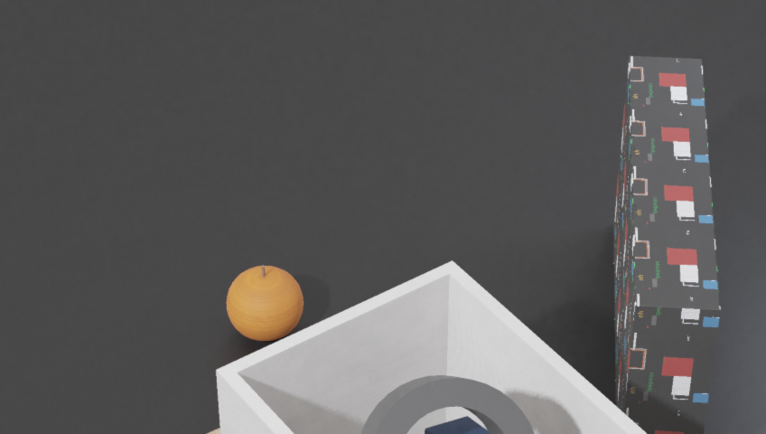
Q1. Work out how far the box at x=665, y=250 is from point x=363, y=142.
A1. approximately 0.47 m

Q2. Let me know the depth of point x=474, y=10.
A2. approximately 2.03 m

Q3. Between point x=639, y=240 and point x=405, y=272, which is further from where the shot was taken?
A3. point x=405, y=272

